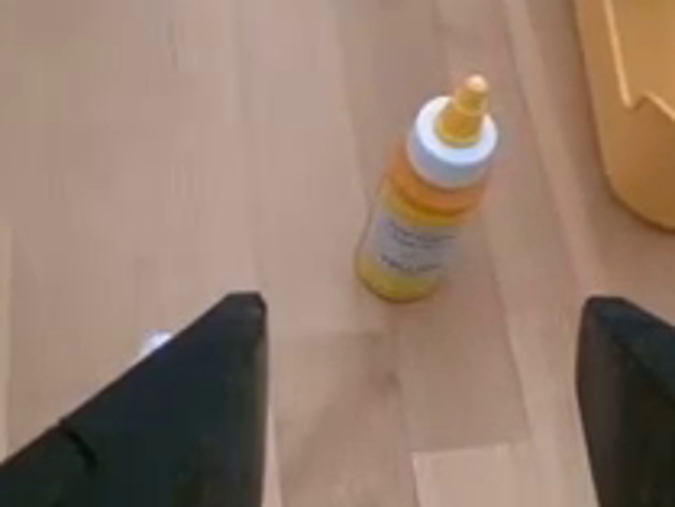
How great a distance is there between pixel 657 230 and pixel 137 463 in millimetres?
402

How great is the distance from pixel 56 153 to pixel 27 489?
0.37 meters

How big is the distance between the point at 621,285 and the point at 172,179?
0.19 meters

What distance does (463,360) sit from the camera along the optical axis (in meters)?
0.40

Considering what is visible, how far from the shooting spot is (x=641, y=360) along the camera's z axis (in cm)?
8.9

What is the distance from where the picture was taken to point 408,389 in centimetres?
39.4

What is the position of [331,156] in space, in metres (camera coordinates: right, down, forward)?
(-0.003, -0.041, 0.437)

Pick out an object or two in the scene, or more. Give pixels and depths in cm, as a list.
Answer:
- orange bottle [424, 205]: 34.9 cm

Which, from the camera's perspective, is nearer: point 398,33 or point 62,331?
point 62,331

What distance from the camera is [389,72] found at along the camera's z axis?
46.3cm

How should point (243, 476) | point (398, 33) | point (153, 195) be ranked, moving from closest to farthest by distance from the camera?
point (243, 476) → point (153, 195) → point (398, 33)

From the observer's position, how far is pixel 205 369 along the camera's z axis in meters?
0.09

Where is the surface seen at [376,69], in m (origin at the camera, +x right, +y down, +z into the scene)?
(0.017, -0.082, 0.462)

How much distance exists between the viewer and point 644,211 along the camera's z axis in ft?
1.41

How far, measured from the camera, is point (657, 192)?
1.356ft

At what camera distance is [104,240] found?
15.89 inches

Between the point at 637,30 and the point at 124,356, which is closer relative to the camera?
the point at 124,356

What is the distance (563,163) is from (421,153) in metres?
0.14
